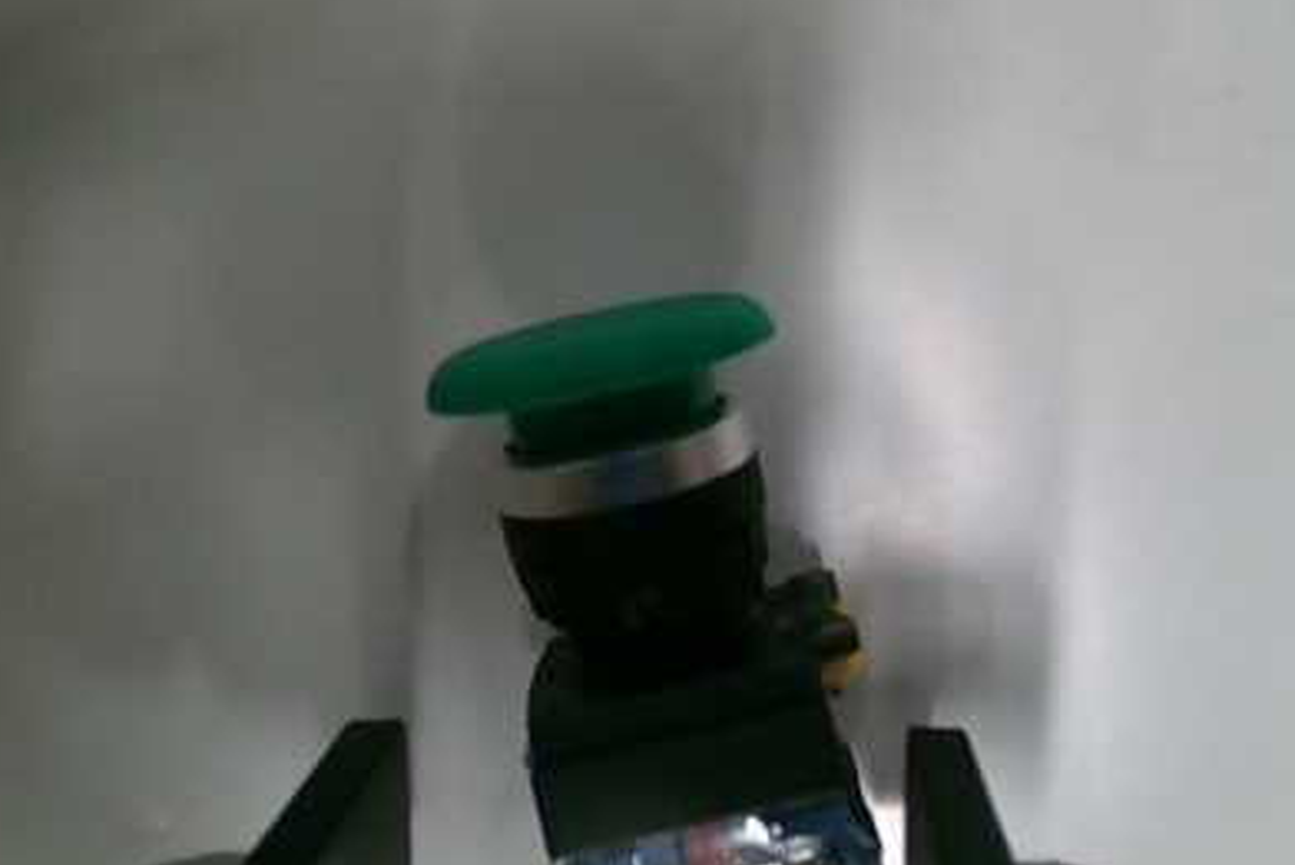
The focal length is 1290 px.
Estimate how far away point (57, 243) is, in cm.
16.3
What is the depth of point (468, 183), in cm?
16.5
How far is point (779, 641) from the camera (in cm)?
14.4
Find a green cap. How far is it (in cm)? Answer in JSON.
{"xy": [597, 382], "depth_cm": 13.5}
